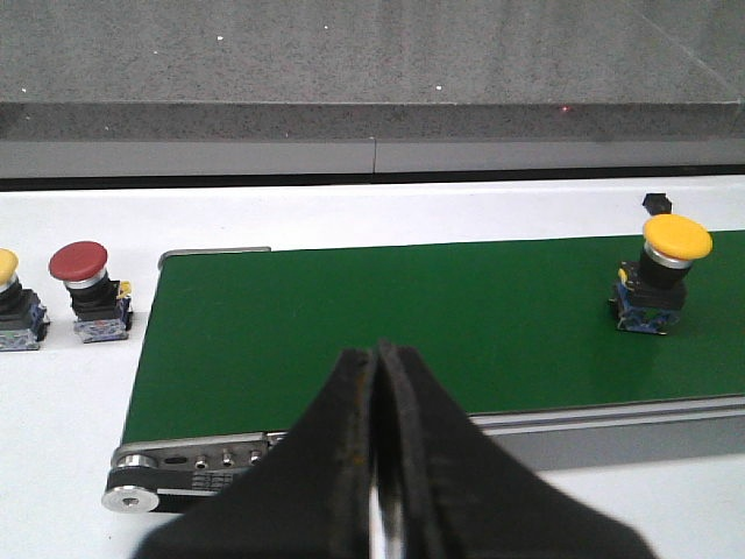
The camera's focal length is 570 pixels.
<question>Would a gripper starting at the right edge of the image have more or less risk of hitting the red button @ (78, 261) than one at the left edge?</question>
<answer>Less.</answer>
<question>Would the left-right distance between the yellow button @ (679, 238) and the red button @ (78, 261) start shrinking if the yellow button @ (679, 238) rolled toward the right of the picture?</question>
<answer>No.</answer>
<question>Which border of the frame, left or right, lies nearest the yellow button @ (679, 238)?</question>
<answer>Right.</answer>
